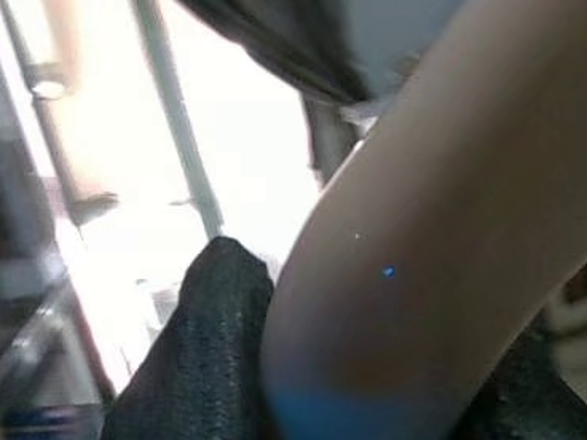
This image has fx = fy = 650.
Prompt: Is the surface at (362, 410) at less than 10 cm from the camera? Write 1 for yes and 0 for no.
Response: 1

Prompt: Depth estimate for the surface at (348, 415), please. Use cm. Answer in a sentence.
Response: From the lens, the surface at (348, 415) is about 6.1 cm away.

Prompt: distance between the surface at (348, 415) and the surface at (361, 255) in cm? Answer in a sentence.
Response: A string stretched from the surface at (348, 415) to the surface at (361, 255) would measure 1.5 cm.

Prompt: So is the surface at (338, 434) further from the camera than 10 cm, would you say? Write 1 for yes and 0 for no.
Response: 0

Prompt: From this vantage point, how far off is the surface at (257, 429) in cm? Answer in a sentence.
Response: Looking through the camera, the surface at (257, 429) is about 6.1 cm away.

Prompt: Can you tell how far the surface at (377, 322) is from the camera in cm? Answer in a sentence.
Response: From the viewpoint of this photo, the surface at (377, 322) is 5.9 cm away.

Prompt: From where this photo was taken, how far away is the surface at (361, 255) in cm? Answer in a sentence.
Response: By my estimate, the surface at (361, 255) is 5.9 cm from the camera.

